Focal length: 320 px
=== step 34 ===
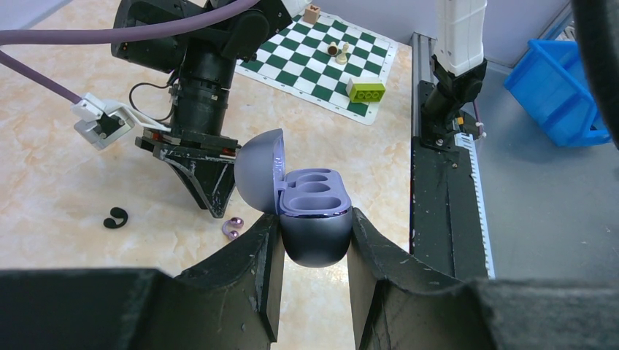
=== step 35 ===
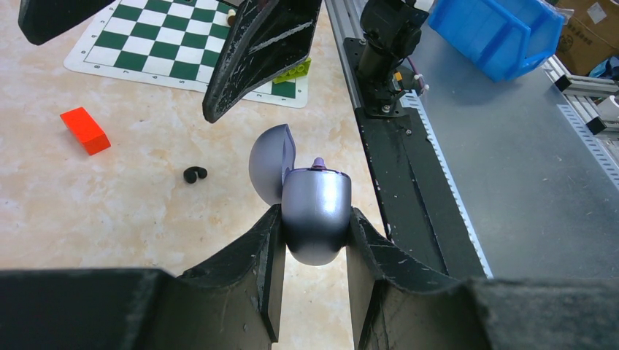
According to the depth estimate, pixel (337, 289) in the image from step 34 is forty centimetres from the camera.
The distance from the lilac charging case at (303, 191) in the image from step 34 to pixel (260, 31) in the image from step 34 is twenty-three centimetres.
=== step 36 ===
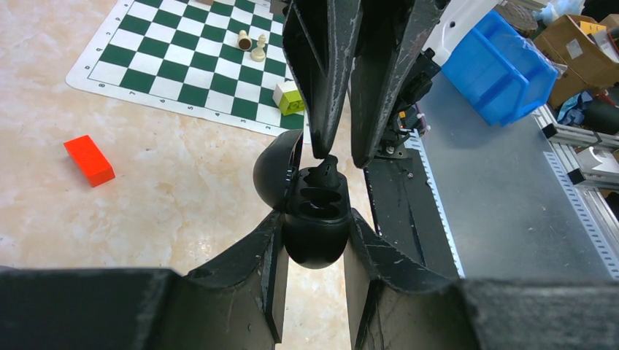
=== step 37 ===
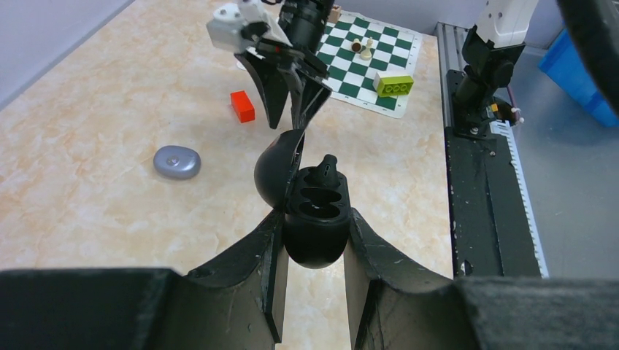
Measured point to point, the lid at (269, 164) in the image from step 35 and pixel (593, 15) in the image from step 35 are three hundred twenty-eight centimetres apart.
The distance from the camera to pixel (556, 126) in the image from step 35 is sixty-two centimetres.
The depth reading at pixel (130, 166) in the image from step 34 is forty-four centimetres.
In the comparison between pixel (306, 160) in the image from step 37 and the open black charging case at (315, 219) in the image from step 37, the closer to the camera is the open black charging case at (315, 219) in the image from step 37.
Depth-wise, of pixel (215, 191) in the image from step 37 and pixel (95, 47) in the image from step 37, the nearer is pixel (215, 191) in the image from step 37.
